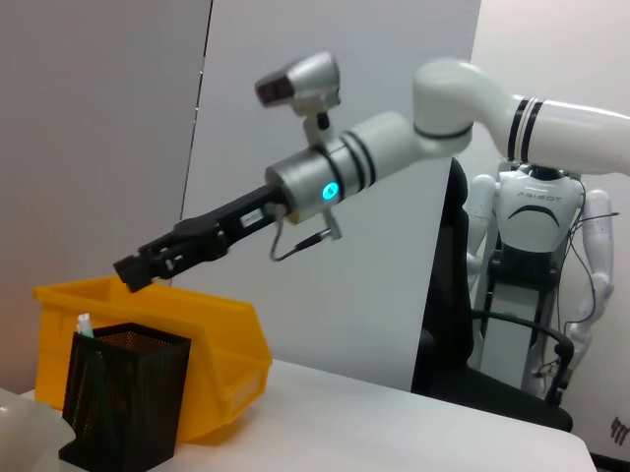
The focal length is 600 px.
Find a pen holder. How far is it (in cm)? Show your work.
Location: (128, 393)
Edge pixels: (66, 391), (180, 407)
Apparent size = sqrt((180 - 66)^2 + (407 - 391)^2) = 115 px
True size ≈ 9.6 cm
Distance from the camera = focal length * true size / apparent size = 600 * 9.6 / 115 = 50.1 cm
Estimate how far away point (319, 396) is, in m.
0.767
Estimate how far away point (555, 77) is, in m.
2.452
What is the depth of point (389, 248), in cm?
89.2
